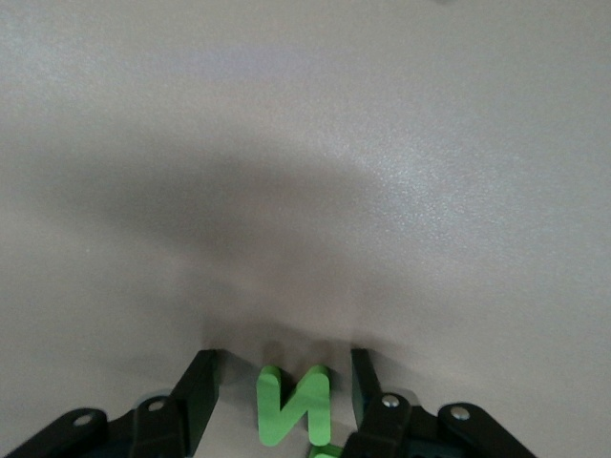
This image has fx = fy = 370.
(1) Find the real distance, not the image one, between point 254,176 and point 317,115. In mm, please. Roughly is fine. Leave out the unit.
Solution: 33
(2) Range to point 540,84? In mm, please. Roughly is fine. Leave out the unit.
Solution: 138
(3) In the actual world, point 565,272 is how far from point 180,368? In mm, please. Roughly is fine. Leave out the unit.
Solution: 161
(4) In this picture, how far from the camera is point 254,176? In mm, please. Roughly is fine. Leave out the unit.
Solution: 143
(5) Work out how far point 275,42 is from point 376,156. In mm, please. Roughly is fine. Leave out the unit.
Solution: 57
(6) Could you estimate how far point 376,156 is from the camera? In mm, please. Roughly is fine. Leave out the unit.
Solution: 142
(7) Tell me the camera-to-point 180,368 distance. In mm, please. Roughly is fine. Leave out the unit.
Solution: 153
